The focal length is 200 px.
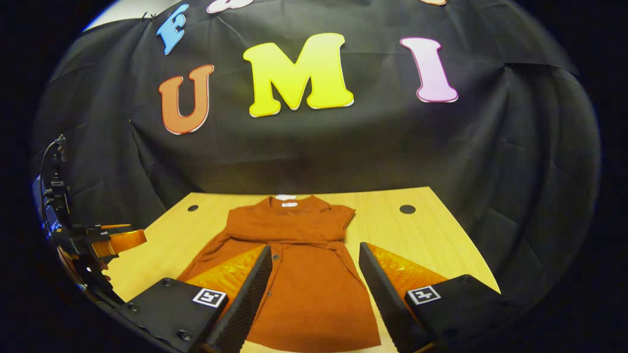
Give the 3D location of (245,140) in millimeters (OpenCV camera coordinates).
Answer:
(-253, -146, 665)

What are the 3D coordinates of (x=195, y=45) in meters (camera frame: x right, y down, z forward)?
(-0.507, -0.619, 0.505)

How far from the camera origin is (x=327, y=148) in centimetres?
65.8

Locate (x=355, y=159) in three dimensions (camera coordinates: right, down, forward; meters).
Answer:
(0.149, -0.068, 0.673)

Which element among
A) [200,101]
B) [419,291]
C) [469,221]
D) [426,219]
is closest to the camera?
[419,291]

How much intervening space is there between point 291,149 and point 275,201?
0.761 ft

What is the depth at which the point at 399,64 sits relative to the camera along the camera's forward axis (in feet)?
1.701

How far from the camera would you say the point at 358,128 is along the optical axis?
0.616m

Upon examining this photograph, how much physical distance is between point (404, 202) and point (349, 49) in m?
0.644

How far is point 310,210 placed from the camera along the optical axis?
640 mm

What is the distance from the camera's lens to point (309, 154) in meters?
0.674

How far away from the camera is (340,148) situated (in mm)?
656

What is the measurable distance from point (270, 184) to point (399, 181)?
0.509 m

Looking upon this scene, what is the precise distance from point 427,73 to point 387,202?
562mm

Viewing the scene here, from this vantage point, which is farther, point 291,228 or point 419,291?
point 291,228

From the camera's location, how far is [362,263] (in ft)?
0.452

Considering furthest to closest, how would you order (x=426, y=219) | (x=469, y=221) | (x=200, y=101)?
1. (x=469, y=221)
2. (x=200, y=101)
3. (x=426, y=219)

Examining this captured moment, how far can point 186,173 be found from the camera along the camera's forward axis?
0.750 m

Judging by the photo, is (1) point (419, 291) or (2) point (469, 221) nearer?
(1) point (419, 291)

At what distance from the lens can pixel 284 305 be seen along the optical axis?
12.00 inches

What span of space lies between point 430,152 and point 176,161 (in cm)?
108.3

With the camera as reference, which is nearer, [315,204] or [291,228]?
[291,228]

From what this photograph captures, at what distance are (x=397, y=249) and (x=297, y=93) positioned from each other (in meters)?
0.616
